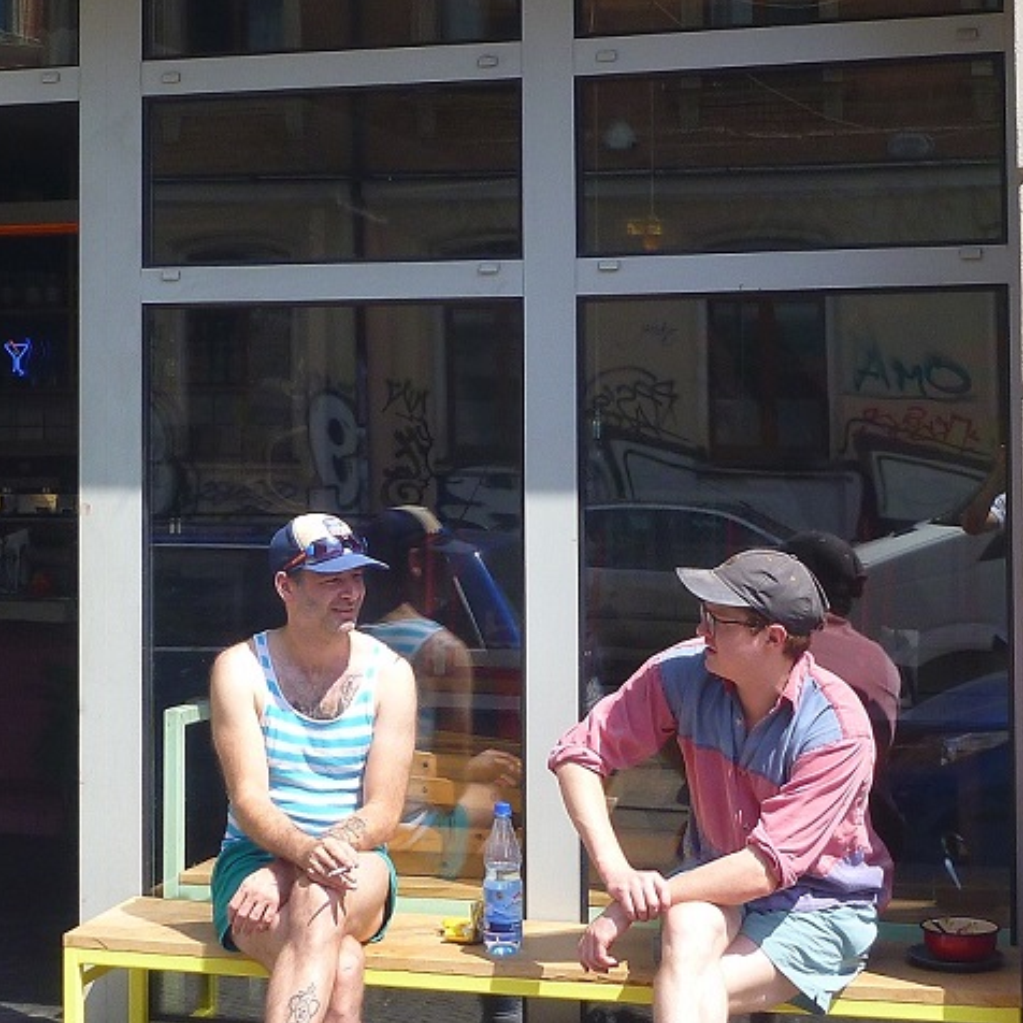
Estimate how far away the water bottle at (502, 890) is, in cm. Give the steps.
Endpoints: (501, 800), (501, 959)
Real size ≈ 32.5 cm
Size in pixels = 959 - 800 = 159 px
Focal length ≈ 2220 px
Depth = focal length · real size / size in pixels = 2220 · 32.5 / 159 = 453.8 cm
